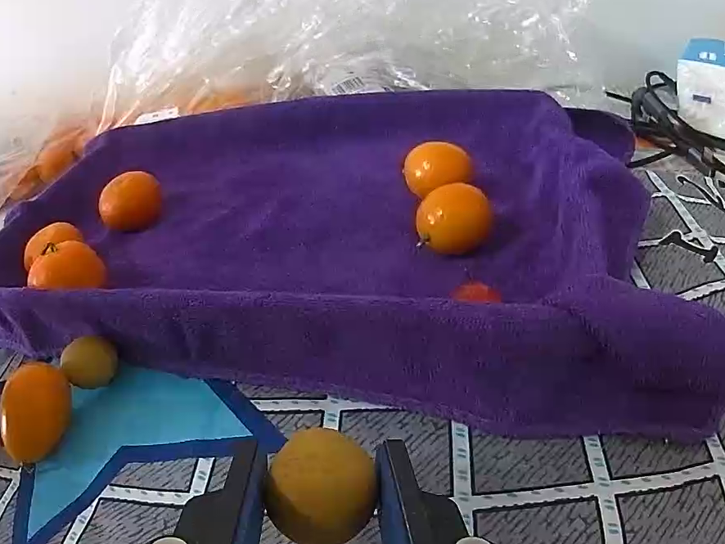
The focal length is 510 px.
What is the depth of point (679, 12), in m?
0.32
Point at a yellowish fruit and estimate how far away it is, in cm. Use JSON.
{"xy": [90, 361], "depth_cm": 19.4}
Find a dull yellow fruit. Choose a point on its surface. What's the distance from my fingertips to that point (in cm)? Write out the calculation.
Where the fingertips would meet: pixel (324, 465), depth ≈ 12.9 cm
Dull yellow fruit: pixel (321, 487), depth ≈ 10.3 cm
Forward = object depth − fingertip depth = 10.3 − 12.9 = -2.6 cm
Right of the fingertips ≈ -0.1 cm
Down from the fingertips ≈ -0.3 cm
Total distance = √(forward² + right² + down²) = √((-2.6)² + (-0.1)² + (-0.3)²) = 2.6 cm
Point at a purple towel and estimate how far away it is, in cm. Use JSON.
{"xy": [281, 266], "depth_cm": 23.4}
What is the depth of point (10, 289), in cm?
21.2
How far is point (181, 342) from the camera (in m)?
0.19
